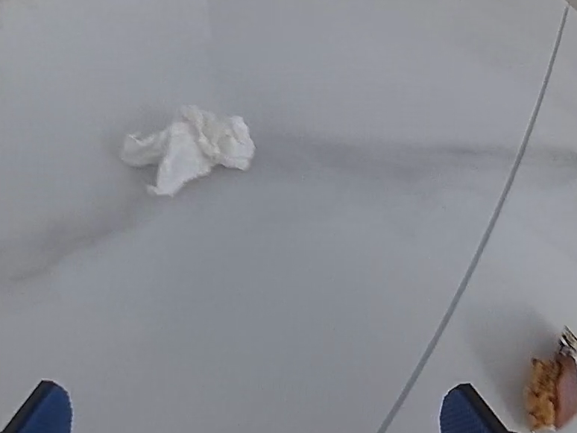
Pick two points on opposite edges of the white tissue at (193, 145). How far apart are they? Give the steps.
Real span ≈ 8.1 cm
Endpoints: (137, 166), (247, 127)
Span in the image = √((247 − 137)² + (166 − 127)²) = 117 px
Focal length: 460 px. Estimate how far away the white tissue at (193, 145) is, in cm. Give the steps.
Depth = focal length × real span ÷ span in the image = 460 × 8.1 ÷ 117 = 31.8 cm
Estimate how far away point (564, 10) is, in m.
0.417
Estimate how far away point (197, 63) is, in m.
0.359
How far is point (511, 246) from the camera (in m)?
0.277
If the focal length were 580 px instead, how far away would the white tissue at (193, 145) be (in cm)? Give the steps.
Depth = focal length × real span ÷ span in the image = 580 × 8.1 ÷ 117 = 40.2 cm
